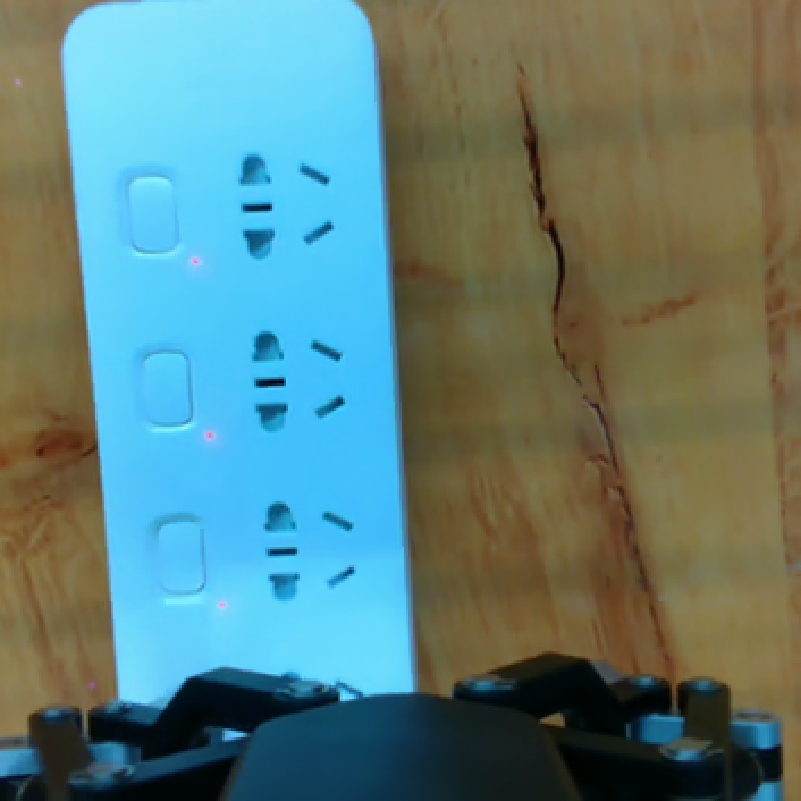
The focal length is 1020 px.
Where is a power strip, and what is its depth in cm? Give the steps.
Location: (225, 132)
Edge pixels: (90, 356), (394, 337)
Apparent size = √((394 − 90)² + (356 − 337)²) = 305 px
True size ≈ 7.4 cm
Distance = focal length × true size ÷ apparent size = 1020 × 7.4 ÷ 305 = 24.7 cm
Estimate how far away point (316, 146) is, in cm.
24.4
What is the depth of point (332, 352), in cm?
25.0
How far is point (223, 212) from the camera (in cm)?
24.6
